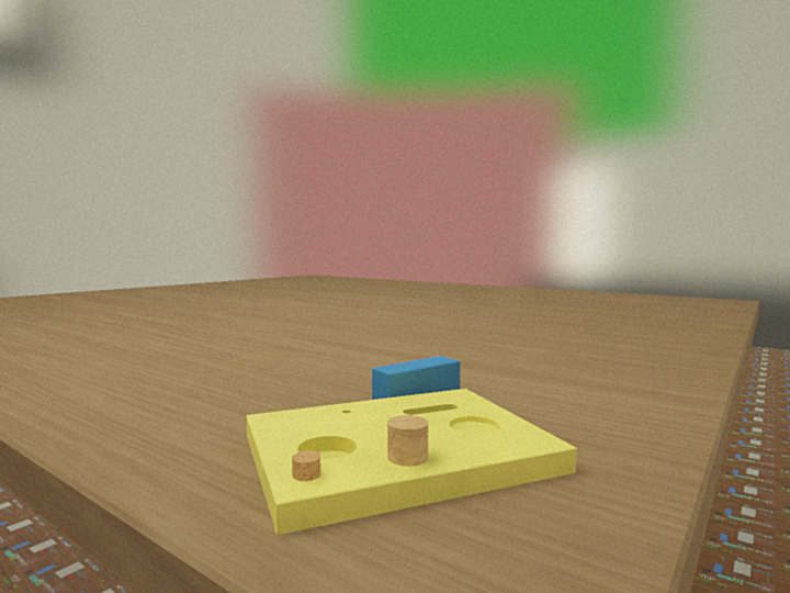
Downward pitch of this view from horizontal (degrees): 6 degrees
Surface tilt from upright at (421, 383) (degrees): 0 degrees
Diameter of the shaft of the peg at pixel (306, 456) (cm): 1.1 centimeters
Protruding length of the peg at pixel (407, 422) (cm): 1.6 centimeters
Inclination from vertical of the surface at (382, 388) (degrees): 0 degrees
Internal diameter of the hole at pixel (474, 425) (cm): 2.6 centimeters
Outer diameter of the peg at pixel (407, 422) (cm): 1.8 centimeters
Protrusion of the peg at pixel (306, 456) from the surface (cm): 0.8 centimeters
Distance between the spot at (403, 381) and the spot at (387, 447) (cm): 9.9 centimeters
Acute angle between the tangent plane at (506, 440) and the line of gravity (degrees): 90 degrees
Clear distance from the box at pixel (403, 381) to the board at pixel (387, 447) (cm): 0.5 centimeters
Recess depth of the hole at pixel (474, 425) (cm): 0.3 centimeters
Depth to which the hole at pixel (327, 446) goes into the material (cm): 0.8 centimeters
